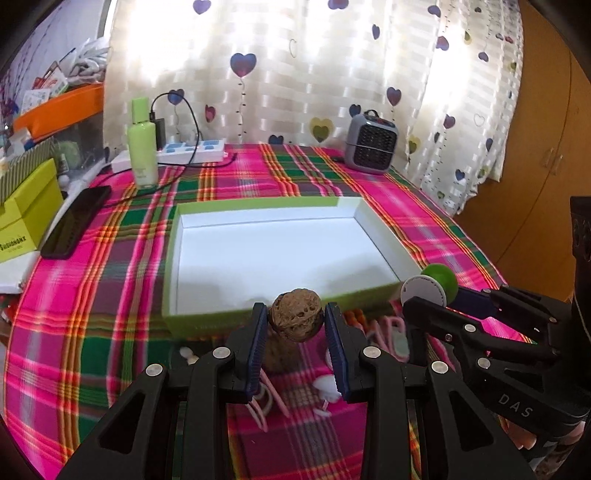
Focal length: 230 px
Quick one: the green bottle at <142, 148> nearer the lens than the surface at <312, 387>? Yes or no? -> no
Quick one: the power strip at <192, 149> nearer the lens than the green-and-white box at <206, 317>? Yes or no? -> no
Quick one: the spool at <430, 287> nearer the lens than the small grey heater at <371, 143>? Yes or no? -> yes
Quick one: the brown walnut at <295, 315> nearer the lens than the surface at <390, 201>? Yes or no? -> yes
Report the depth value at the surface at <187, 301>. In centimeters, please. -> about 18.3 centimeters
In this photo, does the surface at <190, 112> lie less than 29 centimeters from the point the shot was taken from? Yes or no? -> no
